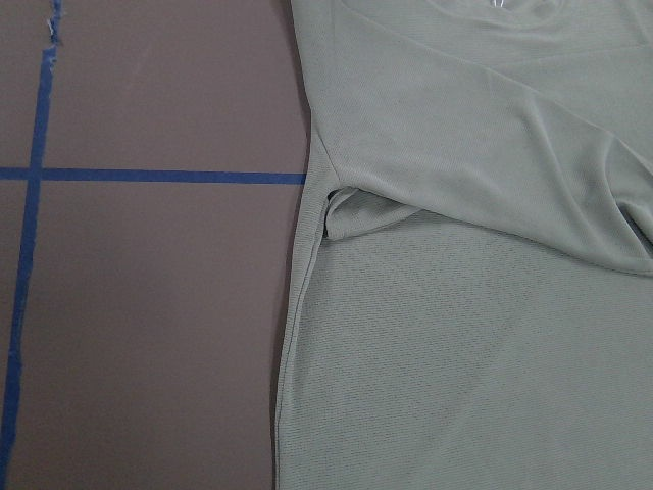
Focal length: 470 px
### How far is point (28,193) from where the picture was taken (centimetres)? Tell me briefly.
35.9 centimeters or so.

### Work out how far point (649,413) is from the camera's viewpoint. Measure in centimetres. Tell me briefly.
Estimated at 40.2 centimeters.

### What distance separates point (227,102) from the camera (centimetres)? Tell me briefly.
Estimated at 41.1 centimeters.

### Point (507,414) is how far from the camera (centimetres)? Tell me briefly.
Depth: 38.1 centimeters.

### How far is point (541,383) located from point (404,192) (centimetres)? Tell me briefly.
Best guess: 19.6 centimeters.

